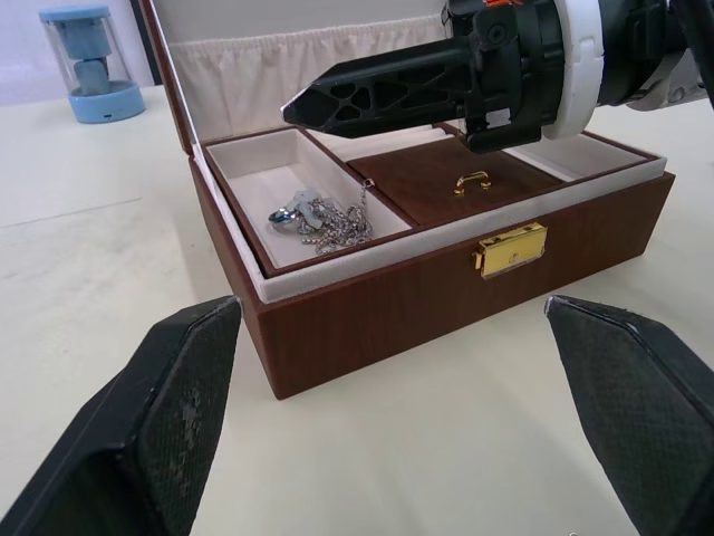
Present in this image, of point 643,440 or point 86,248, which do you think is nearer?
point 643,440

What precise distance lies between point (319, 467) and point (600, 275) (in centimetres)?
18.2

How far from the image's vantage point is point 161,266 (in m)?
0.27

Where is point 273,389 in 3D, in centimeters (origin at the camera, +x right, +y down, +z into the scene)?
(-3.4, 5.0, 18.1)

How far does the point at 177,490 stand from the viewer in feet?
0.21

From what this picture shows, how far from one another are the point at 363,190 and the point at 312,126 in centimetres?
4.1

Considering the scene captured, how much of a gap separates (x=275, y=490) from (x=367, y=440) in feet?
0.12

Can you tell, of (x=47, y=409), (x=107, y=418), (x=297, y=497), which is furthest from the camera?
(x=47, y=409)

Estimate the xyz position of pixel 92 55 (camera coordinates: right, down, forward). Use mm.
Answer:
(-294, -236, 490)

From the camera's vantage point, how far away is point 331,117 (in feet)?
0.59

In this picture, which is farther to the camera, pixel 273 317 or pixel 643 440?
pixel 273 317

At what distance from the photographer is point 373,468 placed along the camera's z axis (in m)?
0.16

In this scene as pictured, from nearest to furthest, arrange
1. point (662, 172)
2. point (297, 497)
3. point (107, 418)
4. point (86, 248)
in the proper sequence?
point (107, 418)
point (297, 497)
point (662, 172)
point (86, 248)

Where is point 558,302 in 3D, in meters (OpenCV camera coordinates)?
(0.043, 0.008, 0.094)

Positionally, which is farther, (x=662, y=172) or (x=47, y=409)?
(x=662, y=172)

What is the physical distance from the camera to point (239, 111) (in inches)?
11.89

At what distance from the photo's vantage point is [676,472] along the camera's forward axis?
6.2cm

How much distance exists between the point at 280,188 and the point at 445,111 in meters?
0.13

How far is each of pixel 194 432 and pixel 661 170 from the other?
251 mm

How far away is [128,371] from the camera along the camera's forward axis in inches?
2.57

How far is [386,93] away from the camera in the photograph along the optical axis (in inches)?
6.67

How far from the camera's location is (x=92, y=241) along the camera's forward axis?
298 millimetres

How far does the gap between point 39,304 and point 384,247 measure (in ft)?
0.67
